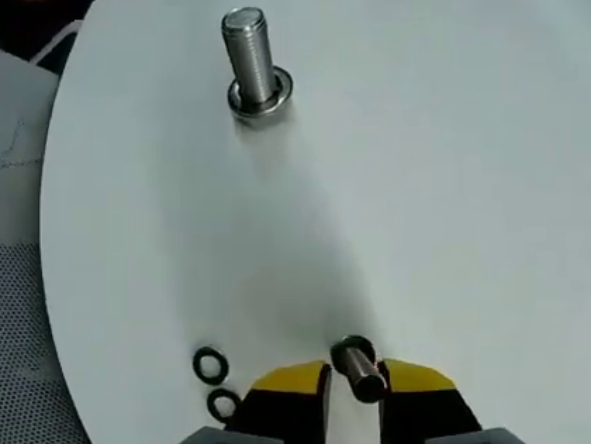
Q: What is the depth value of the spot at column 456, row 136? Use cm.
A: 15cm
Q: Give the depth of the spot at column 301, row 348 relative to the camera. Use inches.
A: 5in
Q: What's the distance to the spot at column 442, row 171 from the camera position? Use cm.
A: 15cm
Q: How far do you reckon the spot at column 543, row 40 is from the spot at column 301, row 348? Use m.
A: 0.35m
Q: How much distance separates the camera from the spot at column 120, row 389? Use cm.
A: 13cm
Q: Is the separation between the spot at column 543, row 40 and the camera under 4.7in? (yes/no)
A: no
